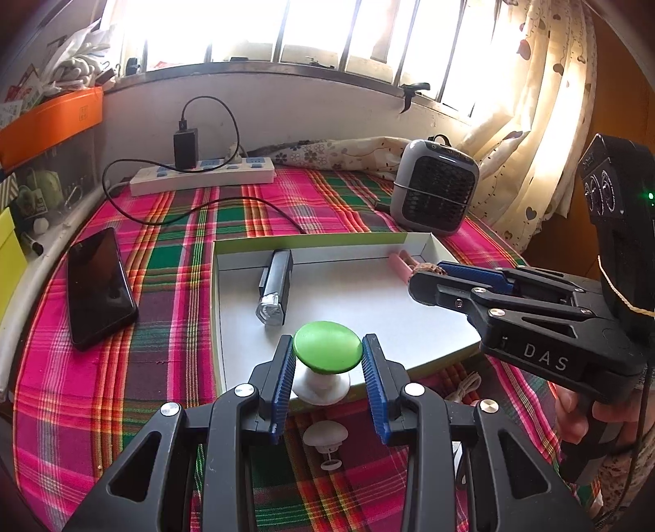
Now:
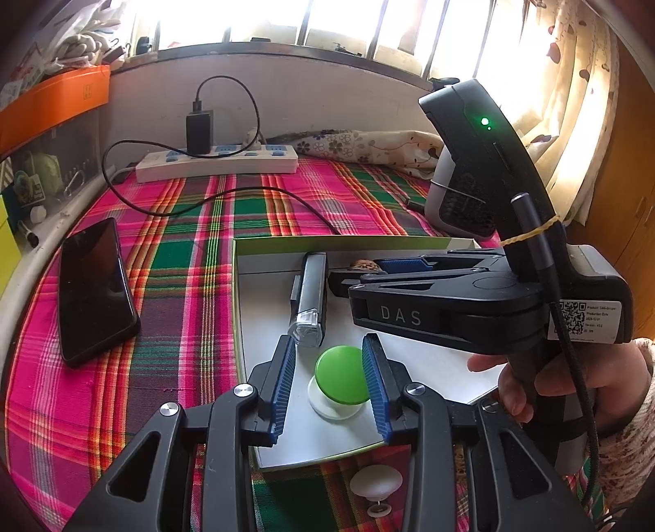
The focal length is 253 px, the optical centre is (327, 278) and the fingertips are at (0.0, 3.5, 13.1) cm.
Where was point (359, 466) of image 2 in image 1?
[313, 421]
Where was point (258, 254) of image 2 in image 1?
[234, 253]
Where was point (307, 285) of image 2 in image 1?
[272, 275]
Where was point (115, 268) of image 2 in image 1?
[114, 272]
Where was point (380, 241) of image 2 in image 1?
[342, 238]
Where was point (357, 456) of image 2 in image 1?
[312, 412]
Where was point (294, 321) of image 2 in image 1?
[260, 303]
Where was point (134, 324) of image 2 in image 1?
[133, 313]
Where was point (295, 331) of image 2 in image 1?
[262, 312]
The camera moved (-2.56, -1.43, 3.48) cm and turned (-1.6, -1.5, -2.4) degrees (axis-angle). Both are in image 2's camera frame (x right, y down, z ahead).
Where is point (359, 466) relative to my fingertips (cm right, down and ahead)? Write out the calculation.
Same point in image 1: (313, 421)
Lens distortion: too large to triangulate
Depth ≈ 11.0 cm
Right of the camera ≈ 1.8 cm
Down from the camera ≈ 10.4 cm
From the fingertips = (right, down, depth) - fingertips = (1.8, 10.4, 11.0) - (0.0, 3.5, 13.1) = (1.8, 6.9, -2.1) cm
Between the fingers? no
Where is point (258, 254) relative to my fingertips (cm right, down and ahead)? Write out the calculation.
Same point in image 1: (234, 253)
Lens distortion: too large to triangulate
Depth ≈ 18.2 cm
Right of the camera ≈ -5.2 cm
Down from the camera ≈ -1.7 cm
From the fingertips = (right, down, depth) - fingertips = (-5.2, -1.7, 18.2) - (0.0, 3.5, 13.1) = (-5.2, -5.2, 5.1) cm
Between the fingers? no
